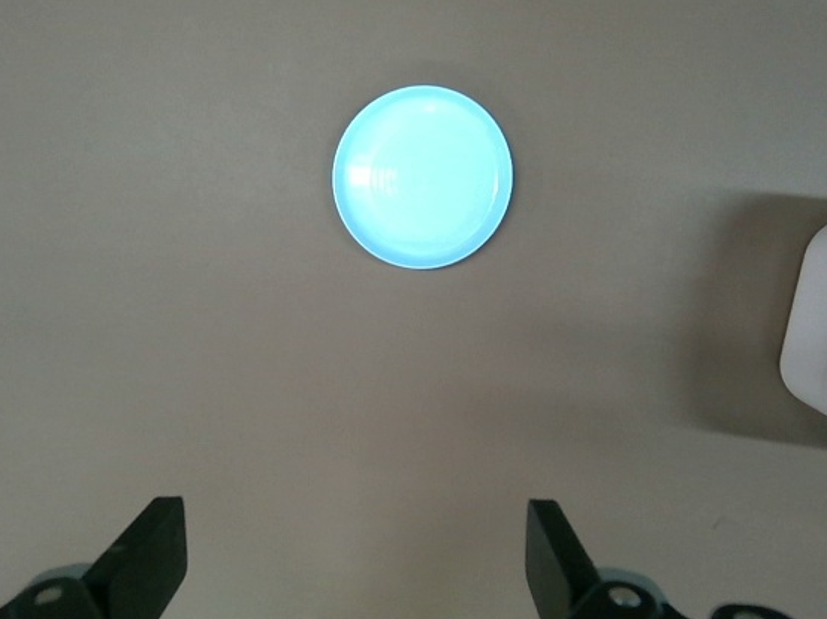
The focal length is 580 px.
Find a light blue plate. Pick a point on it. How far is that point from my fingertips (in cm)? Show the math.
Where the fingertips would meet: pixel (355, 532), depth ~ 16.4 cm
Light blue plate: pixel (422, 178), depth ~ 60.8 cm
Ahead = object depth - fingertip depth = 60.8 - 16.4 = 44.4 cm
Right of the fingertips ~ 4.2 cm
Down from the fingertips ~ -20.3 cm
Straight-line distance = sqrt(ahead**2 + right**2 + down**2) = sqrt(44.4**2 + 4.2**2 + (-20.3)**2) = 49.0 cm
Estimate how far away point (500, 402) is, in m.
0.64
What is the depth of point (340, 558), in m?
0.68
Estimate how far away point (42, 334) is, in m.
0.68
